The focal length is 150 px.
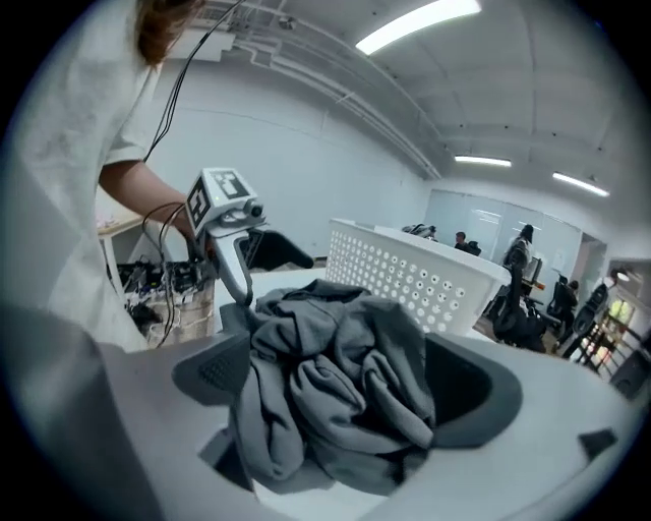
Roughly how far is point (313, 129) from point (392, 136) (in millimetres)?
1571

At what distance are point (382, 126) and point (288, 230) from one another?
2.621 m

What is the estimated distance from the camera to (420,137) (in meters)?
3.080

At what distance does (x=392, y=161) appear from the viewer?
3.240 m

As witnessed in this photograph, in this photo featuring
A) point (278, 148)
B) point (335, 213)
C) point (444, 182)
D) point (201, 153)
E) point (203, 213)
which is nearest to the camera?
point (203, 213)

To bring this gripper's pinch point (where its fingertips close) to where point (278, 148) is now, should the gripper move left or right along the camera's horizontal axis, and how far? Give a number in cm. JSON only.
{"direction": "left", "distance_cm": 79.6}

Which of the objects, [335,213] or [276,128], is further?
[335,213]

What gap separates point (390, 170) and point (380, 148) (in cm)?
58.9

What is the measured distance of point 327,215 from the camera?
293.0 cm

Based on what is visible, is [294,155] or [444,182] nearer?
[294,155]

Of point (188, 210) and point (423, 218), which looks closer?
point (188, 210)

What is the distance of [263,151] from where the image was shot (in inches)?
78.08

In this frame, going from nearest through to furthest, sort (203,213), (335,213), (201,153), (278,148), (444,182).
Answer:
1. (203,213)
2. (201,153)
3. (278,148)
4. (335,213)
5. (444,182)

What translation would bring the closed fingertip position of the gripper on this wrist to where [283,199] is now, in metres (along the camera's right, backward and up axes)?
(-0.756, -2.314, 1.018)

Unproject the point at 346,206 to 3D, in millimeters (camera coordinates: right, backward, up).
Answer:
(361, -3074, 1068)

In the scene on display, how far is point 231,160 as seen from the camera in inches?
71.05

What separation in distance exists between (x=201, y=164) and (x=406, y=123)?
425.5cm

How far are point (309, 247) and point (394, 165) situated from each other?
9.569ft

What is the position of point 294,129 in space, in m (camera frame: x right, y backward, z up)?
(-0.564, -2.054, 2.094)

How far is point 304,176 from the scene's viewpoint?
2445mm

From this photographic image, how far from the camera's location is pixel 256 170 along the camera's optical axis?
6.716 feet

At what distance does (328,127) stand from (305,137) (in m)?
0.503

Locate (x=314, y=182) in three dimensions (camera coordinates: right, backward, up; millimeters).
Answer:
(-252, -2572, 1338)

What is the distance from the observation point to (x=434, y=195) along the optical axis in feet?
13.914

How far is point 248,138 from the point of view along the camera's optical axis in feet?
5.905

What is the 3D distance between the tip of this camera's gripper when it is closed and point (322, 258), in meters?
3.093
